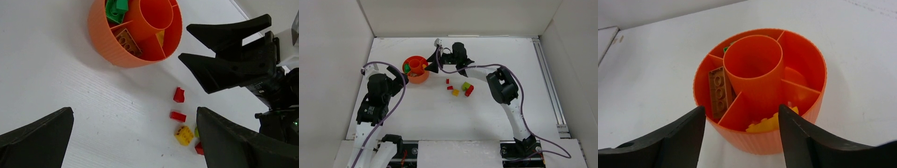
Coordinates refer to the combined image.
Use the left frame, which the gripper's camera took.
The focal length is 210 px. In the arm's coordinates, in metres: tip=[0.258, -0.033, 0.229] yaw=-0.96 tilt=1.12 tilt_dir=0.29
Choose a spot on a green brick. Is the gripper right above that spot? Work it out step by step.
Green brick: pixel (117, 1)
Where the gripper would land: (62, 115)
Offset right in the image ≈ 0.043 m
Offset up in the image ≈ 0.157 m
Image right, in the arm's axes = (cos(yaw), sin(yaw)) = (cos(-0.96), sin(-0.96)) = (0.574, -0.819)
Image up, in the arm's axes = (-sin(yaw), cos(yaw)) = (0.819, 0.574)
Move = offset right × image right + offset up × image up = 0.043 × (0.574, -0.819) + 0.157 × (0.819, 0.574) = (0.153, 0.055) m
New position = tip + move = (0.258, -0.033) + (0.153, 0.055) = (0.411, 0.022) m
Length of the move = √(0.153² + 0.055²) = 0.163 m
Lined up (within 0.02 m)? 0.163 ≥ 0.02, so no
